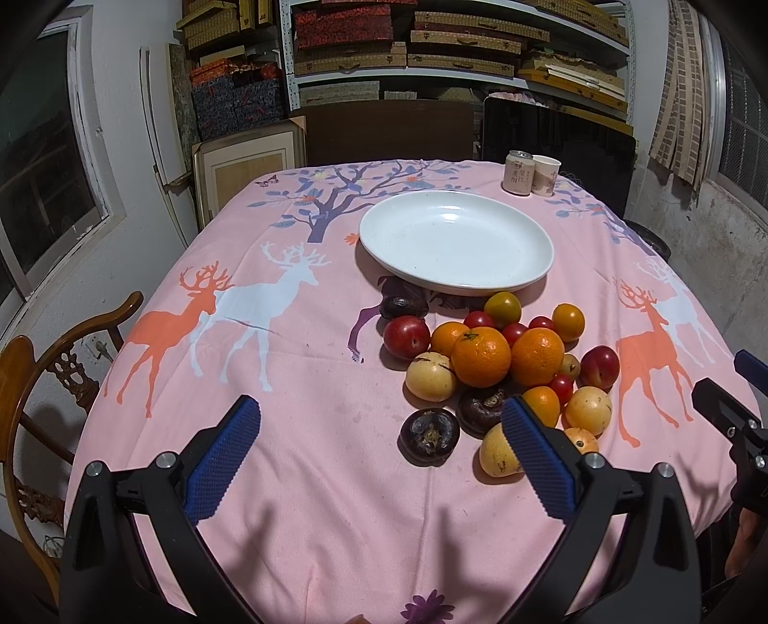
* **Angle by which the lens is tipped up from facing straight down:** 47 degrees
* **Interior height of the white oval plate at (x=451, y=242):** 2.9 centimetres
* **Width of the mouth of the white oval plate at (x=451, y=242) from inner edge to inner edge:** 24.8 centimetres
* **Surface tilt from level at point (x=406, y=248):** 2 degrees
